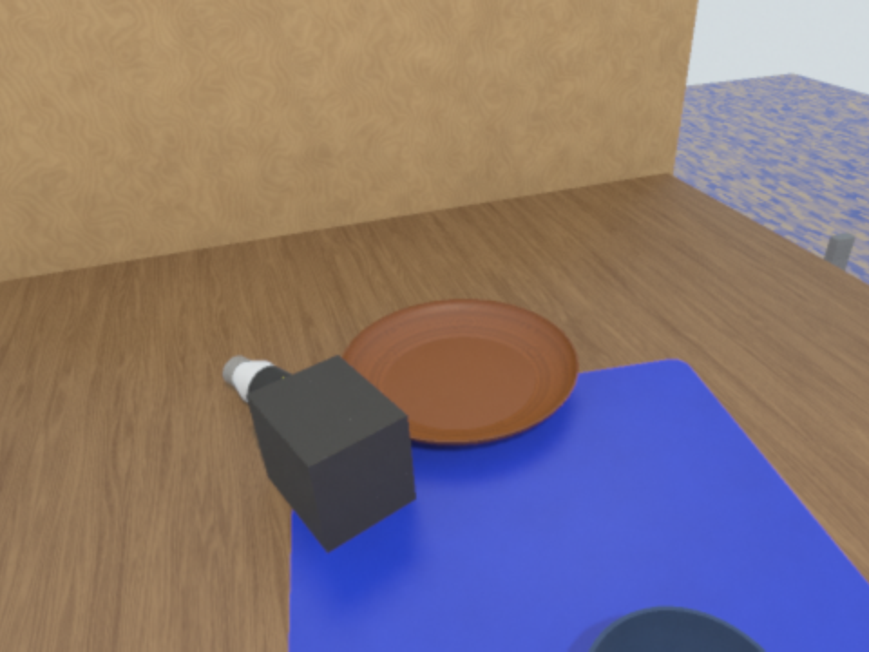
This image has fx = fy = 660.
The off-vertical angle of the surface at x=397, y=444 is 0°.
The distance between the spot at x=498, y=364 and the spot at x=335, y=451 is 27 centimetres.
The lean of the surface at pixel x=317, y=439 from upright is 90°.
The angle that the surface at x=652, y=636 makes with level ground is 73°.
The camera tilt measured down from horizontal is 33°.
